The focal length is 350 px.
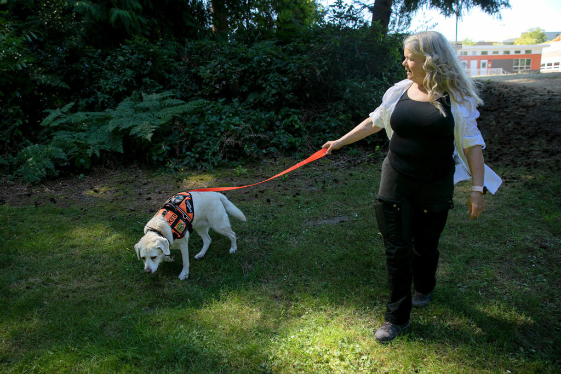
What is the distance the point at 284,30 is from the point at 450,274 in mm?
9634

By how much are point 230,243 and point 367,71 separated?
7.13 meters

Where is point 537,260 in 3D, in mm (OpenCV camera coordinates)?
(2829, 807, 3807)

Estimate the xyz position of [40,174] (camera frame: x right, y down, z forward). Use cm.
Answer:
(-480, -24, 692)

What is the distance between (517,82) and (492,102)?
6346mm

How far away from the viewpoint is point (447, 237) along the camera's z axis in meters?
4.42

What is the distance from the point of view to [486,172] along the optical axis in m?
2.73

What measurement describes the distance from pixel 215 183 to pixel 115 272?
318cm

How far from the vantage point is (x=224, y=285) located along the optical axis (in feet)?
12.0

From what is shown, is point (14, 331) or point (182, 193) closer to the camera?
point (14, 331)

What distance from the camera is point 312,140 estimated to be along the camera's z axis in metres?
8.70

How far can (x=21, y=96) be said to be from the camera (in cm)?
871

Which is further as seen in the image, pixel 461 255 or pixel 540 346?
pixel 461 255

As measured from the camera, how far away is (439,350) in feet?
8.89

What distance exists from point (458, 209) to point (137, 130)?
20.8ft

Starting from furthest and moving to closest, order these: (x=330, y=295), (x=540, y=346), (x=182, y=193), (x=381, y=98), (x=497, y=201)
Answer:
(x=381, y=98) > (x=497, y=201) > (x=182, y=193) > (x=330, y=295) > (x=540, y=346)

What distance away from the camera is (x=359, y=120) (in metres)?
9.47

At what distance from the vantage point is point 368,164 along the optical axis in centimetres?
775

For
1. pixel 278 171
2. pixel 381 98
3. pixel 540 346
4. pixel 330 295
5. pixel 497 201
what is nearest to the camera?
pixel 540 346

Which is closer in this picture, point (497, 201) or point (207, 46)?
point (497, 201)

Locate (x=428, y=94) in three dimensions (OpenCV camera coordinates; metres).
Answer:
(1.05, -0.66, 2.46)

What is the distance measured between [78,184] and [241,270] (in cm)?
482

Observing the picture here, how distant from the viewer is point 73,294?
353cm
